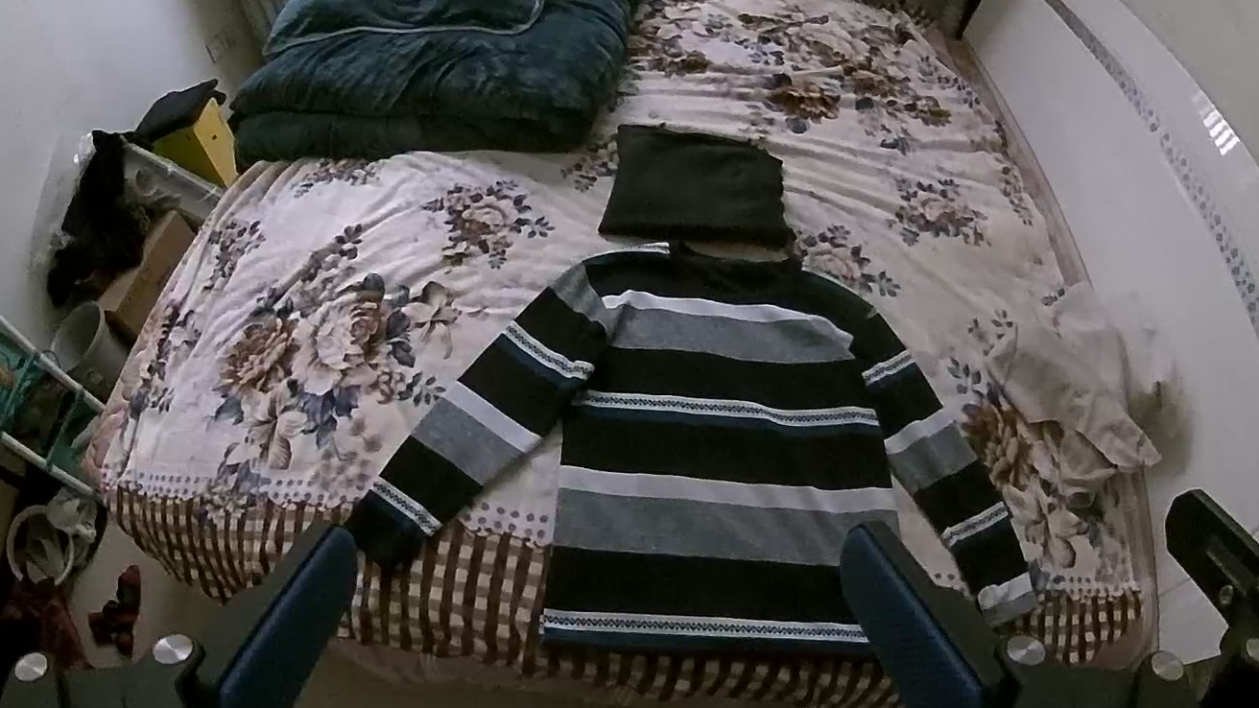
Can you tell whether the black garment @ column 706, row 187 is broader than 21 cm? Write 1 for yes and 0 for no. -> 1
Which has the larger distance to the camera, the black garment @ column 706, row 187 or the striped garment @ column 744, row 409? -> The black garment
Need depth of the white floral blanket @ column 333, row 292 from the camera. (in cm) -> 90.3 cm
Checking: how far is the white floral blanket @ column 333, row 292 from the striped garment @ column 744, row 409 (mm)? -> 670 mm
